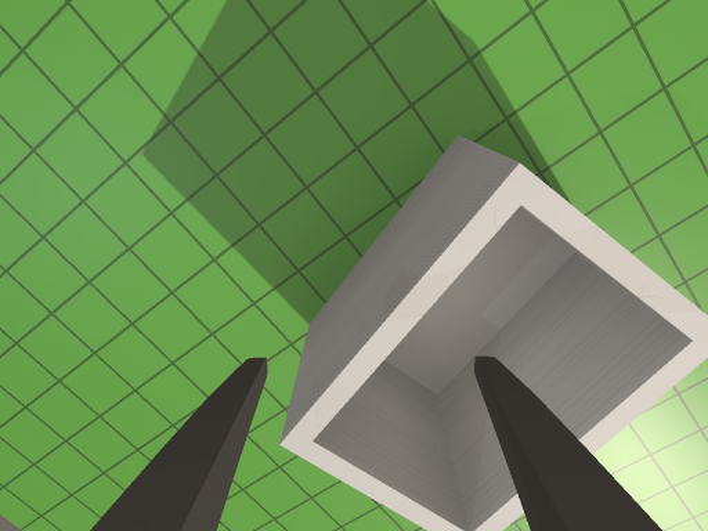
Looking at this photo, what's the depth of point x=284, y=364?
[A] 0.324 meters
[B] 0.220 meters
[B]
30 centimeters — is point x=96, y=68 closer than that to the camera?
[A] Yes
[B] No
[A]
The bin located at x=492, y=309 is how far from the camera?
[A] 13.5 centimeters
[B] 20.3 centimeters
[B]
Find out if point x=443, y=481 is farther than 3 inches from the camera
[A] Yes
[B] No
[A]
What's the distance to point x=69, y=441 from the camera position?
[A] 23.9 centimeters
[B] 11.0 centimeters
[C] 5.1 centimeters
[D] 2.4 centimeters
[A]
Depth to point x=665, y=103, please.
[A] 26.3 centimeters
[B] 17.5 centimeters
[B]
